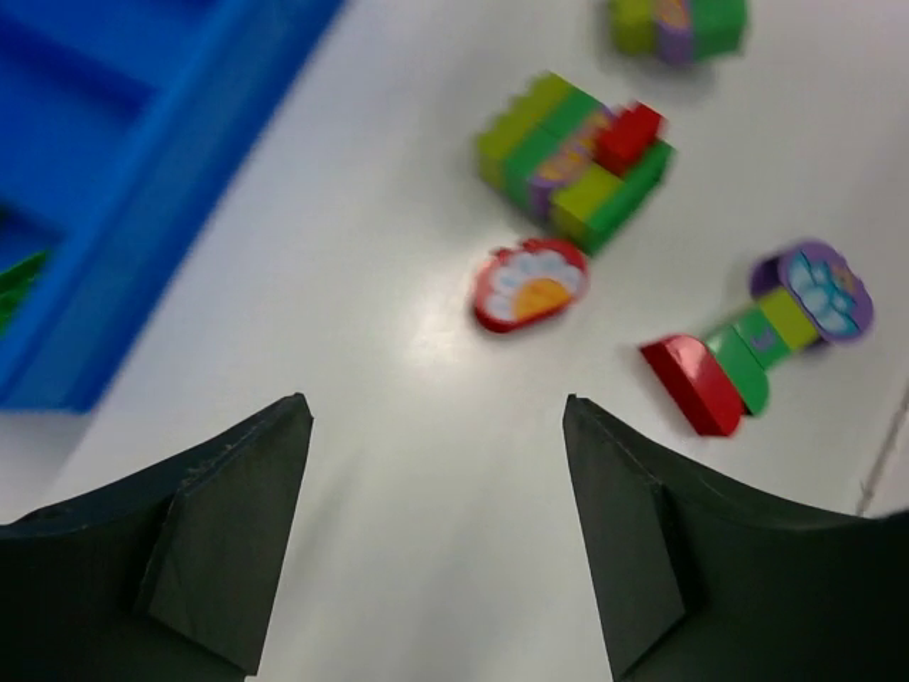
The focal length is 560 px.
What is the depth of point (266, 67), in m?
0.304
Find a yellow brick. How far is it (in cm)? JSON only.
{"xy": [781, 309], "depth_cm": 30.0}
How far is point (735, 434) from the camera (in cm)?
31.9
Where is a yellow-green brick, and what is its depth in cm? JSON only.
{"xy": [550, 88], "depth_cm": 30.7}
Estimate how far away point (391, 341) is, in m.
0.316
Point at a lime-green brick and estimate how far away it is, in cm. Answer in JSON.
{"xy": [541, 142], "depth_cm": 29.7}
